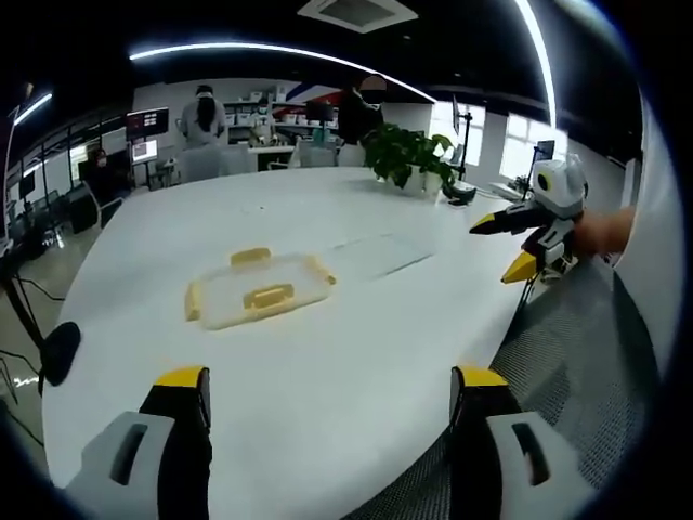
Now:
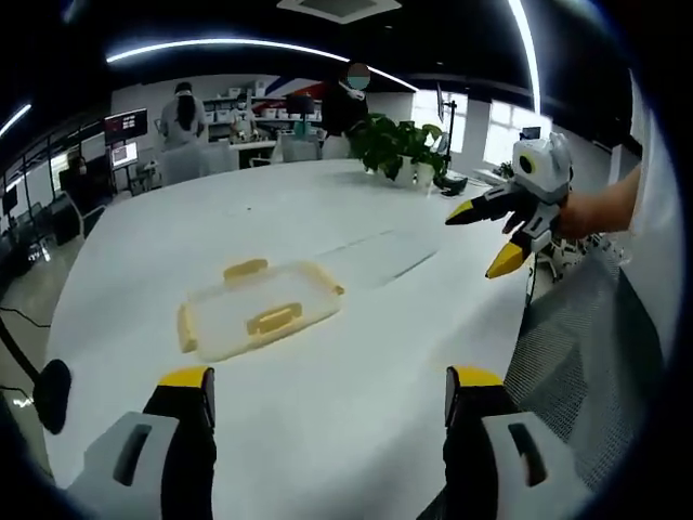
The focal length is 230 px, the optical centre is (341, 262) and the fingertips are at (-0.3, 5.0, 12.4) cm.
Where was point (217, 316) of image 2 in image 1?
[220, 293]
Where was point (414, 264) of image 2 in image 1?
[406, 264]
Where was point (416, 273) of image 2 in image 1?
[409, 272]
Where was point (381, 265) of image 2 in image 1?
[377, 263]
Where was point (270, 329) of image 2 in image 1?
[264, 305]
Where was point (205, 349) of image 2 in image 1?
[206, 319]
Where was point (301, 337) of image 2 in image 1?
[294, 316]
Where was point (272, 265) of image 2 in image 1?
[274, 255]
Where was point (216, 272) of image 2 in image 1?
[223, 257]
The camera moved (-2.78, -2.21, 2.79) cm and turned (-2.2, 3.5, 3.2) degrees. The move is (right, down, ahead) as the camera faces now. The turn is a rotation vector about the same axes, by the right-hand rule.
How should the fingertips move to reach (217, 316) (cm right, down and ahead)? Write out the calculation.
Same point in image 1: (220, 293)
Lens distortion: too large to triangulate
Estimated depth ≈ 23.5 cm
Right of the camera ≈ -14.6 cm
Down from the camera ≈ 6.3 cm
Offset = (right, down, depth) − fingertips = (-14.6, 6.3, 23.5) − (-0.3, 5.0, 12.4) = (-14.3, 1.3, 11.1) cm
Would the fingertips close on that exact spot? no
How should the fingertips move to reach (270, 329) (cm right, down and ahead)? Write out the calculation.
Same point in image 1: (264, 305)
Lens distortion: small
Without the rotation = (264, 305) rotated by (2.2, -3.5, -3.2) degrees = (251, 301)
Shift in y = 301 − 329 = -28 px
Pixels from centre = 301 − 262 = 39 px
Depth = (focal length × move down − pixels from centre × move ahead) / shift = (230 × (-2.21) − 39 × 2.79) / (-28) = (-508.3 − 108.81) / (-28) = -617.11 / (-28) = 22.0 cm
Right of the camera ≈ -7.3 cm
Down from the camera ≈ 6.8 cm
Offset = (right, down, depth) − fingertips = (-7.3, 6.8, 22.0) − (-0.3, 5.0, 12.4) = (-7.0, 1.8, 9.6) cm
Would the fingertips close on that exact spot? no
